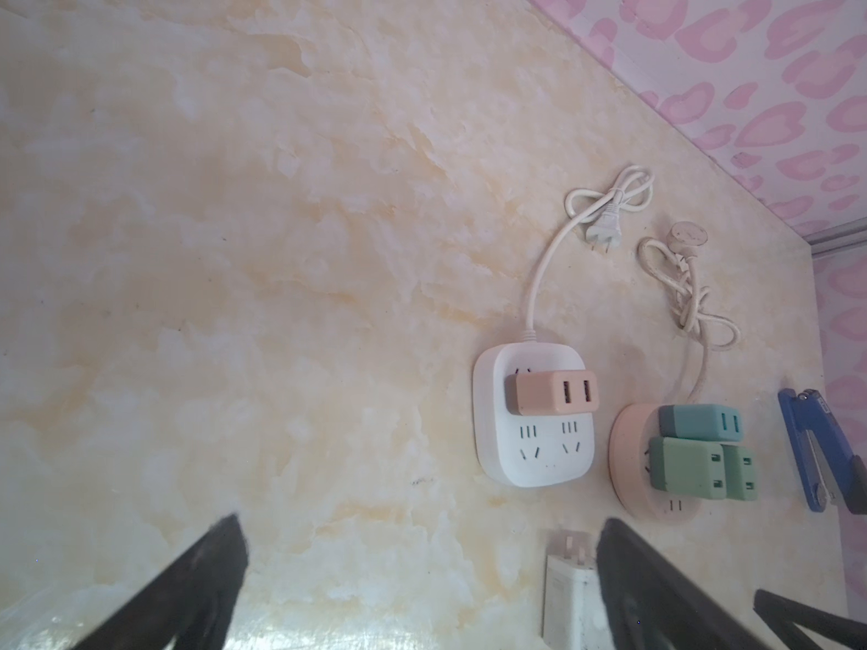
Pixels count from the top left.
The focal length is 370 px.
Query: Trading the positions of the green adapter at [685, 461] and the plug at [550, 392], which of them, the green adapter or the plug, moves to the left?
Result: The green adapter
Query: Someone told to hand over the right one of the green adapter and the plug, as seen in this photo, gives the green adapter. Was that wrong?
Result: No
